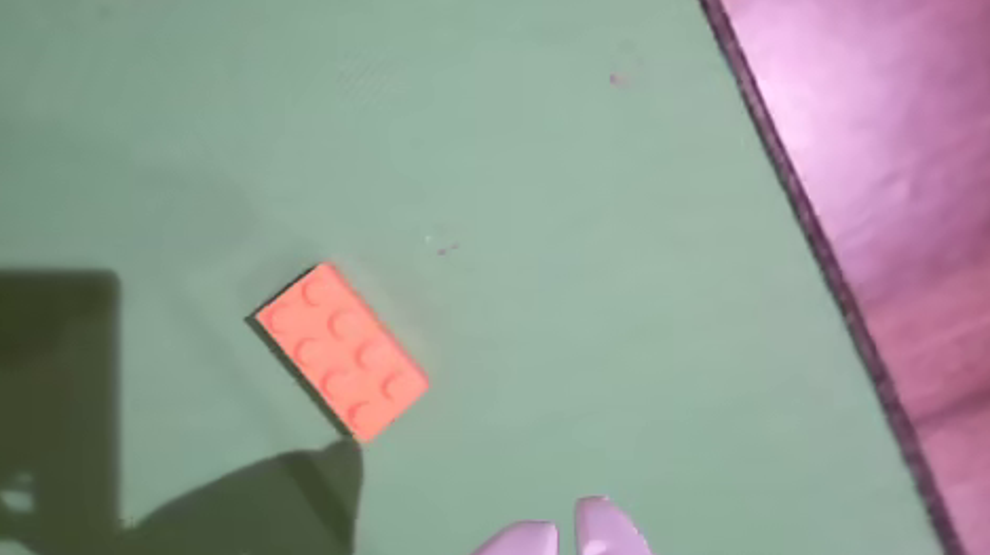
open gripper how much for the lego block at pixel (349,357)? I need it in centimetres. Reply in plain English.
Around 1.9 centimetres, I'd say.
How long is the lego block at pixel (349,357), measured along its longest visible side? I need it in centimetres. Reply in plain English.
That's around 3.5 centimetres.
Tell me how far into the scene the lego block at pixel (349,357) sits, measured from the camera. I need it in centimetres. Reply in plain English.
Roughly 15.4 centimetres from the viewpoint.
